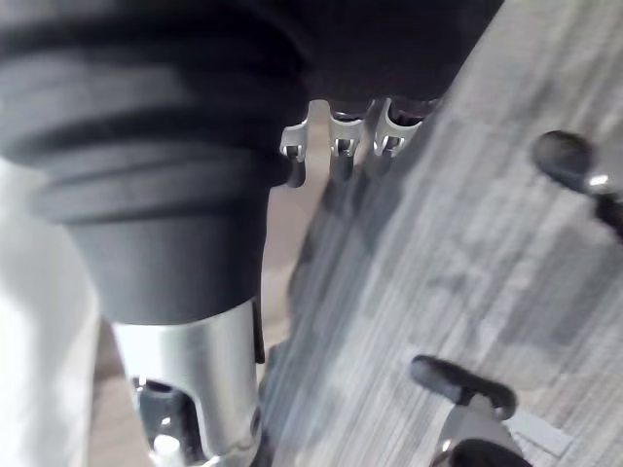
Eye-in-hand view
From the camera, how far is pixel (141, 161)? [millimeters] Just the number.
51
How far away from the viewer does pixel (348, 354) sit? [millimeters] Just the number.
727
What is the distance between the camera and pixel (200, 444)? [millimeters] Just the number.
93
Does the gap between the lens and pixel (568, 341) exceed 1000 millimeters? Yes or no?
No
